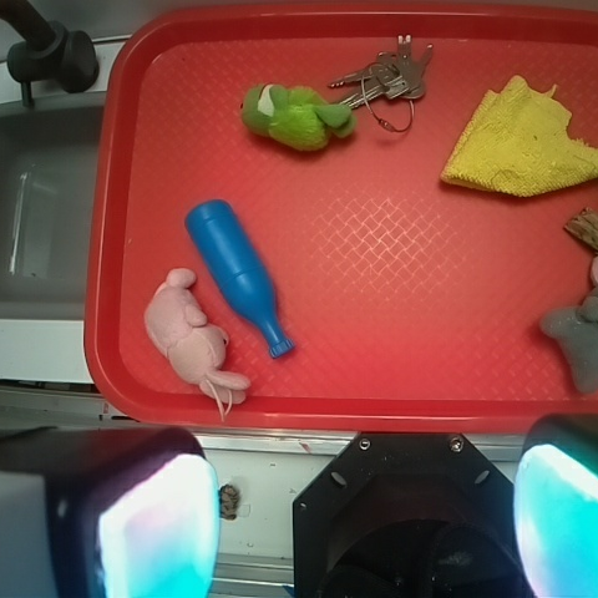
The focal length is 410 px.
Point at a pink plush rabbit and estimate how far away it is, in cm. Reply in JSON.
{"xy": [187, 343], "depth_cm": 26.5}
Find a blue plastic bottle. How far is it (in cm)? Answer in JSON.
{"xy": [236, 275], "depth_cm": 26.6}
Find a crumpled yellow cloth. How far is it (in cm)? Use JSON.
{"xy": [523, 145], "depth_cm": 27.5}
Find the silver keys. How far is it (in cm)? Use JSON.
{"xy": [393, 77], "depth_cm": 29.8}
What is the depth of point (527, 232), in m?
0.29
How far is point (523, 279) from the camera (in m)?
0.29
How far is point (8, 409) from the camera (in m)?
0.29
